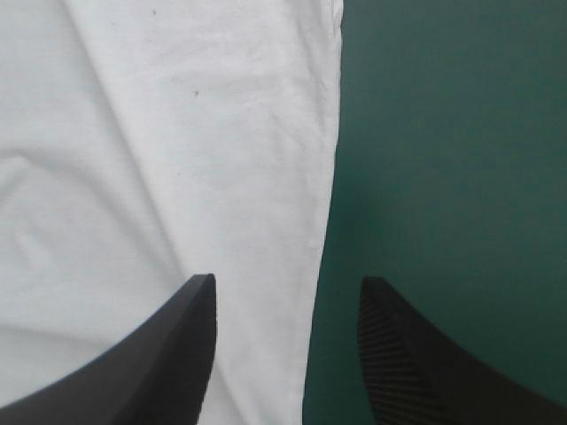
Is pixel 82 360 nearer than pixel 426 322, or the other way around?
pixel 426 322

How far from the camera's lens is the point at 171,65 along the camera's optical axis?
10.29 inches

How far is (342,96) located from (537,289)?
15.9 cm

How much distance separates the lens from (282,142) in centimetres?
25.5

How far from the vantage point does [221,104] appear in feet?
0.853

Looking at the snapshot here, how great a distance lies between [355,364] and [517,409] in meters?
0.220

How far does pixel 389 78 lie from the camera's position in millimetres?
254

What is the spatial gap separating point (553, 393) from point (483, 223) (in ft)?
0.358

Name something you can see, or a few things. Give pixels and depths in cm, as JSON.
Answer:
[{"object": "T-shirt", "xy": [160, 133], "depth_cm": 26.5}]

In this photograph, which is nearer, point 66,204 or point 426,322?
point 426,322

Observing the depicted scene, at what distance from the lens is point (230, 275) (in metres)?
0.257

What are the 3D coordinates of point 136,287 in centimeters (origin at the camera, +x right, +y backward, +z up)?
(-8.9, -27.0, -5.9)

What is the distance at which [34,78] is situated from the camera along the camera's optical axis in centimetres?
26.8

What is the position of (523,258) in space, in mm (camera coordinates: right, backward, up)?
(139, -255, -38)

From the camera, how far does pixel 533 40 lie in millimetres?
246

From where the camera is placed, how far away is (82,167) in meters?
0.269

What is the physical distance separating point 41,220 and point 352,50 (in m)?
0.216

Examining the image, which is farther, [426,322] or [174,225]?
[174,225]
